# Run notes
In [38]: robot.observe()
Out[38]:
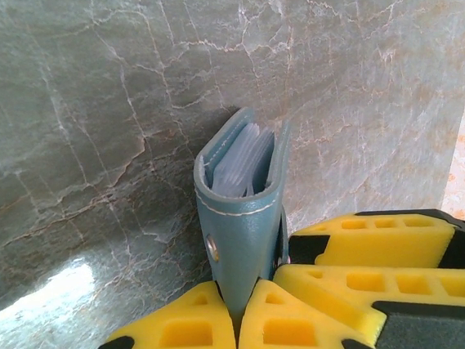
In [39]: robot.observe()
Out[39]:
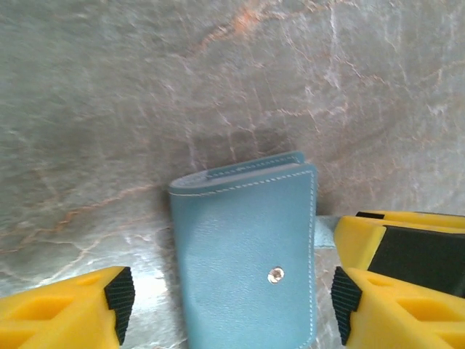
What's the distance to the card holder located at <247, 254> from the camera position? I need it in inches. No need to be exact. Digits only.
5
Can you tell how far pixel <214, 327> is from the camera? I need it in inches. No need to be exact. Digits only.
5
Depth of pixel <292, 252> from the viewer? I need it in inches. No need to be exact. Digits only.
6
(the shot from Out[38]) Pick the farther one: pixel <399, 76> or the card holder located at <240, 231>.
pixel <399, 76>
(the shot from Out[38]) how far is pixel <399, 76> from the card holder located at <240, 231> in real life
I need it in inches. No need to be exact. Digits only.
10
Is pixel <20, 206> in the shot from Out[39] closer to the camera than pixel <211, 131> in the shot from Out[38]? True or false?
True
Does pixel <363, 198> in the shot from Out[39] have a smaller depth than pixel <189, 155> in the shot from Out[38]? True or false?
False
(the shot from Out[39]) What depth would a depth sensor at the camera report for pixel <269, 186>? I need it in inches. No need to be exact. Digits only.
5
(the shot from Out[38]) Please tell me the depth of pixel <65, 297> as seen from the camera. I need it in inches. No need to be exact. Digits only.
4
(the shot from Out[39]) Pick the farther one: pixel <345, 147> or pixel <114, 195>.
pixel <345, 147>
